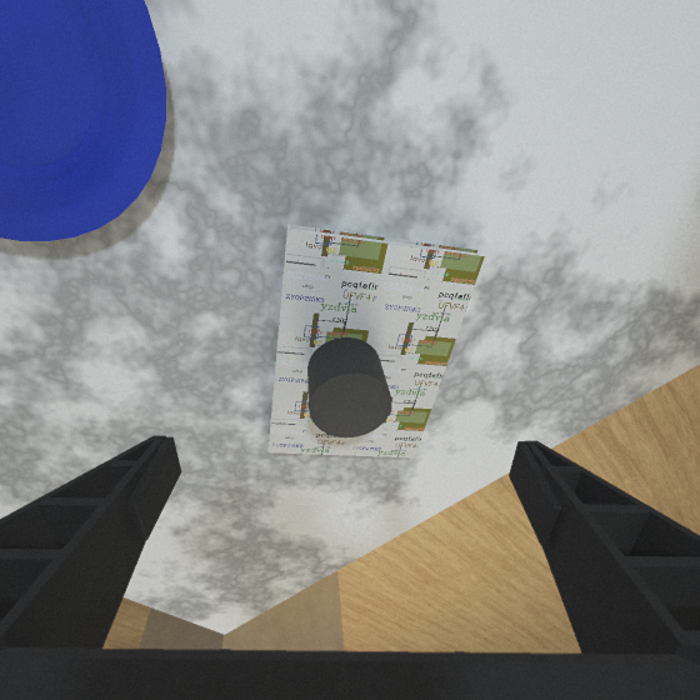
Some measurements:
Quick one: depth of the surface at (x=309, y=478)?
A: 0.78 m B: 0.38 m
B
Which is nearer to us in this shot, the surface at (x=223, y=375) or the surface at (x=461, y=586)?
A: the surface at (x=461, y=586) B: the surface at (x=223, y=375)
B
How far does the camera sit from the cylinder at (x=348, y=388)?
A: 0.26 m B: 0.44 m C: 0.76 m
A
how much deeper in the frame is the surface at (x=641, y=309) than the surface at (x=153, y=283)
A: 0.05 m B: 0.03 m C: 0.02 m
A
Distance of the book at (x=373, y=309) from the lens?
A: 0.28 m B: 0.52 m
A
